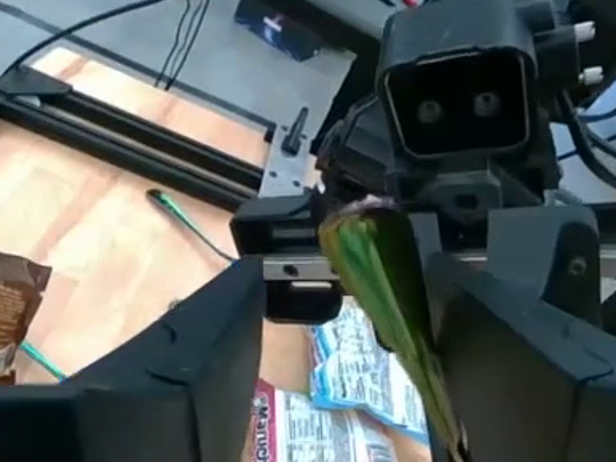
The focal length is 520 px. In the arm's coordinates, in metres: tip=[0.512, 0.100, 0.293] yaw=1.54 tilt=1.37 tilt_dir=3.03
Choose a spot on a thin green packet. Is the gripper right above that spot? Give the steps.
Thin green packet: at (382, 278)
Spot straight below the gripper: below the picture
Gap right in the picture ≈ 0.003 m
Gap up in the picture ≈ -0.010 m (measured in the arm's xy plane; from this camera angle, the point appears above the landing spot)
Picture right, in the arm's axes = (cos(yaw), sin(yaw)) = (cos(1.54), sin(1.54)) = (0.031, 1.000)
Picture up, in the arm's axes = (-sin(yaw), cos(yaw)) = (-1.000, 0.031)
Move = gap right * picture right + gap up * picture up = 0.003 * (0.031, 1.000) + (-0.010) * (-1.000, 0.031) = (0.010, 0.003) m
New position = tip + move = (0.512, 0.100) + (0.010, 0.003) = (0.522, 0.103) m
Distance to move = sqrt(0.010^2 + 0.003^2) = 0.010 m
Lined up (within 0.02 m)? 0.010 < 0.02, so yes
